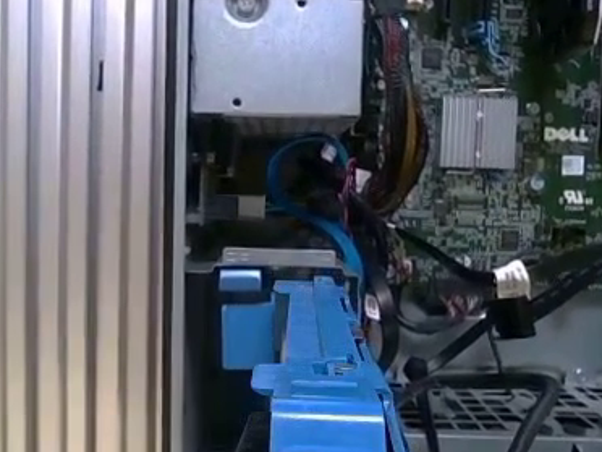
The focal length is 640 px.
If I drew a straight line from the disk @ (324,396) to the box @ (282,8), how long would it be? Round it.
16 centimetres
Could you tell me how far apart the surface at (211,85) and the surface at (207,174) really are? Round it.
4 centimetres
What's the camera-distance offset of the surface at (573,214) beyond the surface at (203,161)? Round it.
13 centimetres
